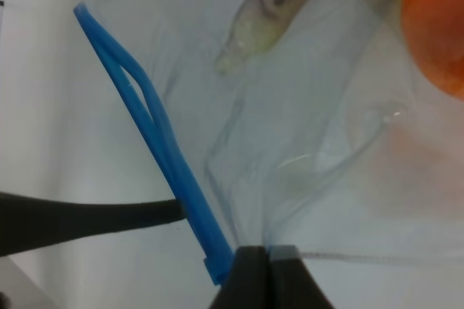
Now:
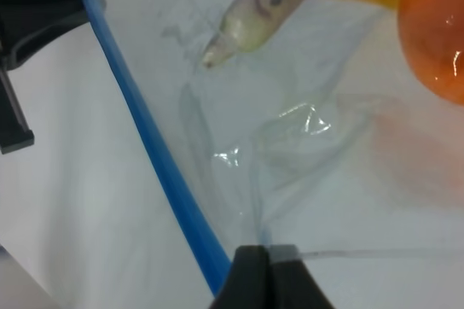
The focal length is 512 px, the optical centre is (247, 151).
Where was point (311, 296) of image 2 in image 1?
on the gripper
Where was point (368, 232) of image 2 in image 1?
[358, 223]
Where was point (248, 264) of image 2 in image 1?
on the gripper
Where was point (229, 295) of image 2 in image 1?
on the gripper
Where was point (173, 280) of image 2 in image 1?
[165, 273]
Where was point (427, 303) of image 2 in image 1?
[417, 293]
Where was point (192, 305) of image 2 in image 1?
[184, 298]
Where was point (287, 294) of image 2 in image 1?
on the gripper
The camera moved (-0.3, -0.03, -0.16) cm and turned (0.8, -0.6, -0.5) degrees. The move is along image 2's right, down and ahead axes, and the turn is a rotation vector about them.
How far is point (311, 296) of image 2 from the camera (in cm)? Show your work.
Match in image 1: it moves with the camera, so can't triangulate
Depth ≈ 9.2 cm
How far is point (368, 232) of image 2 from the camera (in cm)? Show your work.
Match in image 1: (358, 223)
Lens distortion: small
Without the rotation = (358, 223) rotated by (-0.8, 0.6, 0.5) degrees = (363, 231)
Disparity in x = 363 - 368 = -5 px, too small to triangulate
Depth ≈ 31.1 cm
